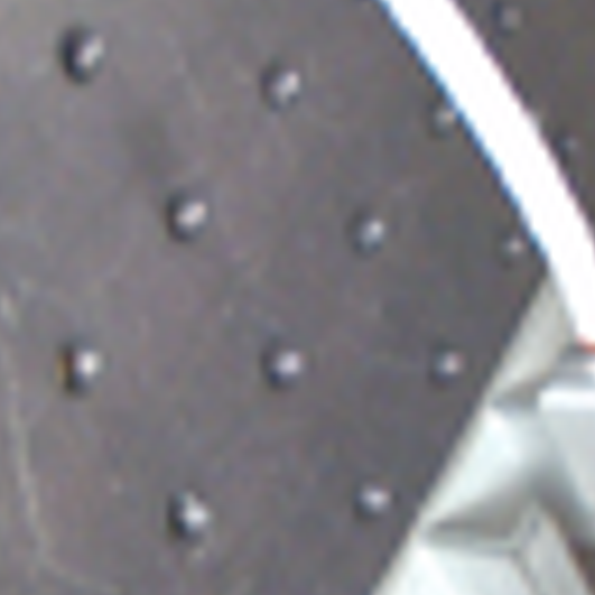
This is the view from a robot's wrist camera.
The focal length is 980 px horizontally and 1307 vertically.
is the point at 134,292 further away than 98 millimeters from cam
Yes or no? Yes.
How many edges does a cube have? Twelve edges
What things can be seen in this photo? A dark grey sheet with raised bumps, a curved white strip, and some pale, shiny material with folds or creases.
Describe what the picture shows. It is a blurry close-up of a dark grey surface dotted with small shiny bumps, with a white band curving across the upper right and pale creased material in the lower right corner.
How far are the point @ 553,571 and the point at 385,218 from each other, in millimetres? 54 millimeters.
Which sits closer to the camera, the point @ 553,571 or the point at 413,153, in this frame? The point @ 553,571.
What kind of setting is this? The view is too close to show the wider setting, as a dark, studded surface fills most of the frame.
